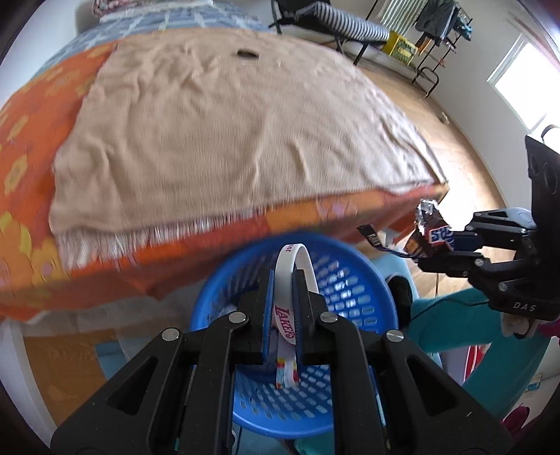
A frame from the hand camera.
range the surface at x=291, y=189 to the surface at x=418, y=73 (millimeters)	2751
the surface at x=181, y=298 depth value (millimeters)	394
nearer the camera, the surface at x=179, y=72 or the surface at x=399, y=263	surface at x=179, y=72
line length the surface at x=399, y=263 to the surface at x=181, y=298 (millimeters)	613
